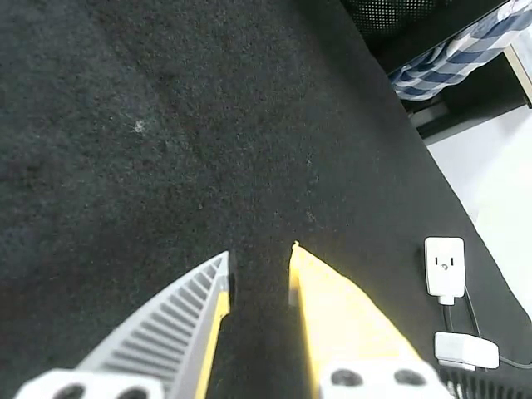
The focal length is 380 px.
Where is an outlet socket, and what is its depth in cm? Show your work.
Position in the image: (445, 264)
Edge pixels: (443, 237), (445, 305)
Apparent size = √((445 - 443)² + (305 - 237)²) = 68 px
True size ≈ 5.6 cm
Distance from the camera = focal length × true size / apparent size = 380 × 5.6 / 68 = 31.3 cm
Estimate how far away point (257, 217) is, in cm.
22.0
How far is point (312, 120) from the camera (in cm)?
28.3
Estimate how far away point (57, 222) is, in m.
0.152
